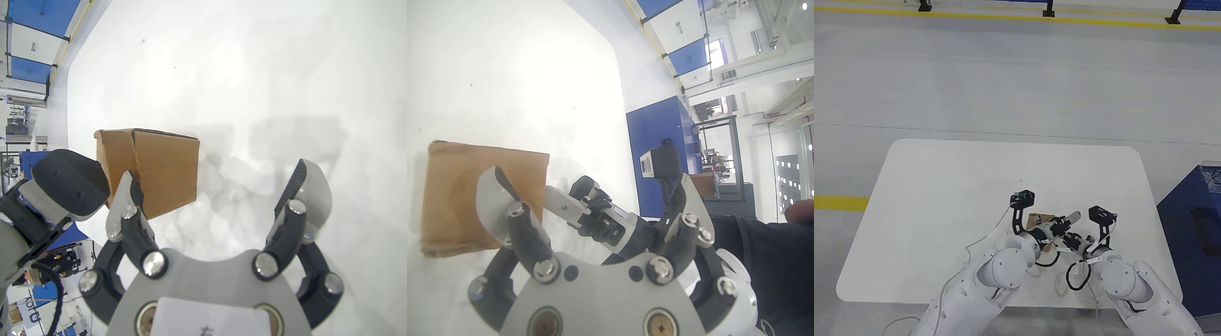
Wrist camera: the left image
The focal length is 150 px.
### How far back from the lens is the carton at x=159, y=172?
12.9 centimetres

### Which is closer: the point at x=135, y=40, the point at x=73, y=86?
the point at x=135, y=40

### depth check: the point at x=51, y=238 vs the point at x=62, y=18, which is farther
the point at x=62, y=18

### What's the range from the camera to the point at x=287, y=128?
12.8 centimetres

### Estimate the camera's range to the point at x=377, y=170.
9.7 centimetres

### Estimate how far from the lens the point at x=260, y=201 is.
14.3 centimetres

